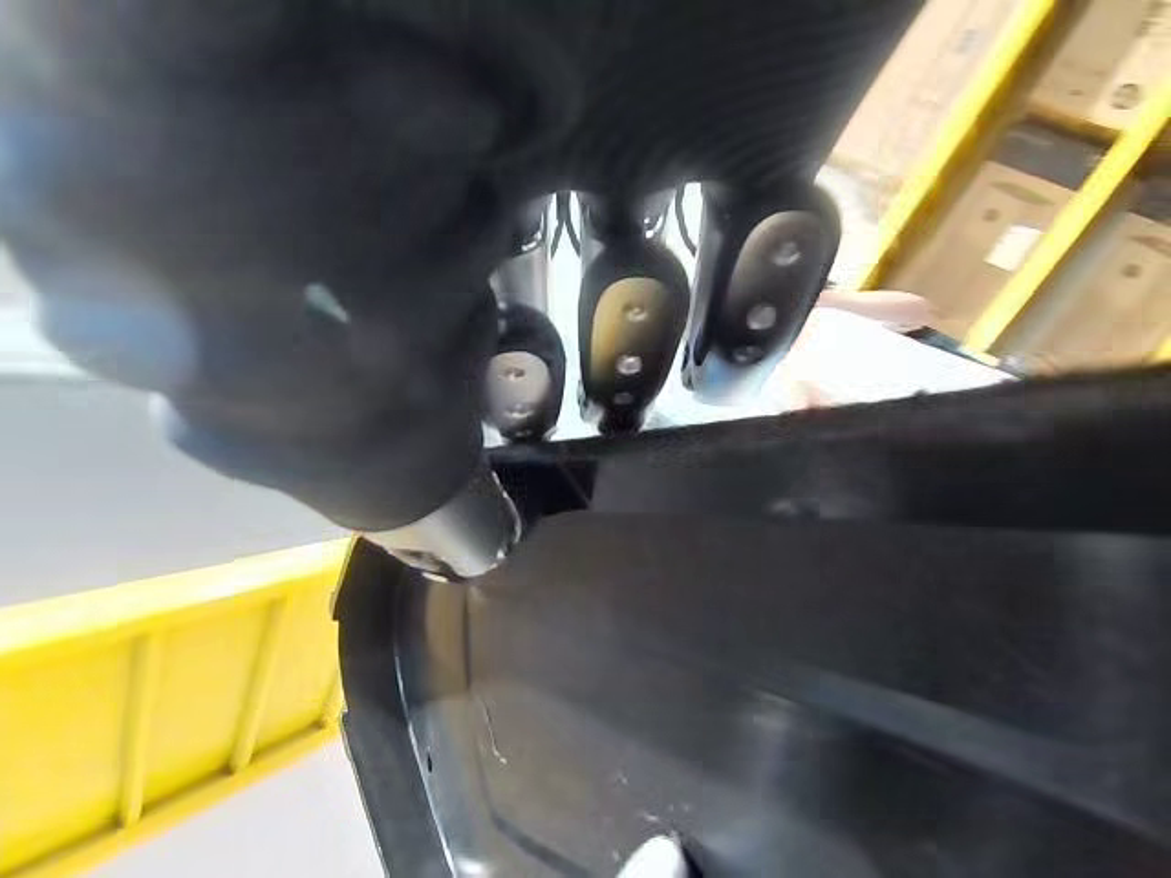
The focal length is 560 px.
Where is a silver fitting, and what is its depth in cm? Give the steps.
Location: (469, 535)
Opposite edges: (409, 562), (511, 502)
Apparent size = √((511 − 409)² + (562 − 502)²) = 118 px
True size ≈ 2.2 cm
Depth = focal length × true size / apparent size = 560 × 2.2 / 118 = 10.4 cm
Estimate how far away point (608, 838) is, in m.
0.15
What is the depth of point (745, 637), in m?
0.10
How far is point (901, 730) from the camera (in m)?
0.09
